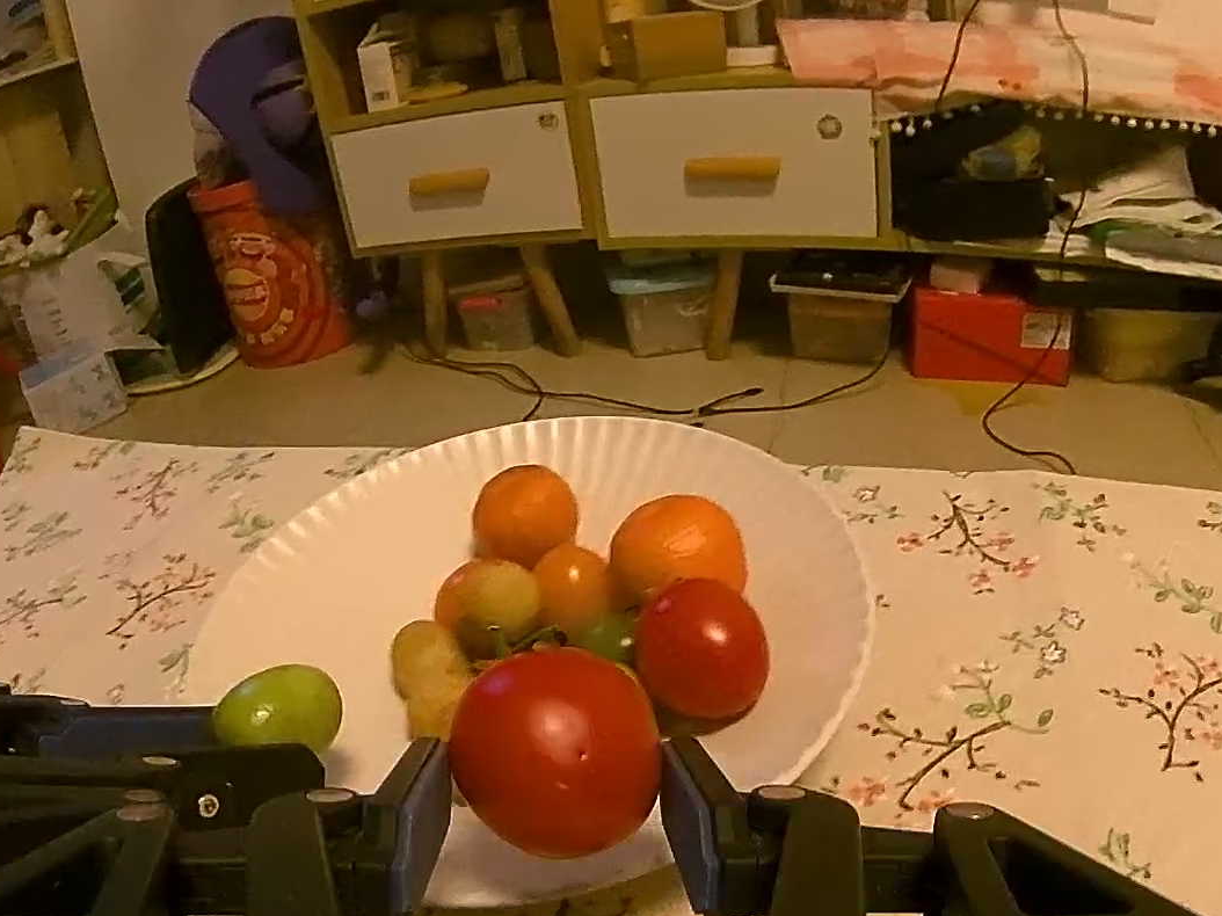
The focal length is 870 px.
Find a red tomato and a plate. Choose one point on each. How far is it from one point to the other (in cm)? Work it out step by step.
Red tomato: at (558, 749), depth ≈ 13.1 cm
Plate: at (828, 581), depth ≈ 24.5 cm
Difference across the image ≈ 8.3 cm
Depth difference = 24.5 − 13.1 = 11.4 cm
Straight-line distance = √(difference across the image² + depth difference²) = √(8.3² + 11.4²) = 14.1 cm
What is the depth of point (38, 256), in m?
1.338
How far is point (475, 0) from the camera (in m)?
1.091
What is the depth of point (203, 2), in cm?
129.0
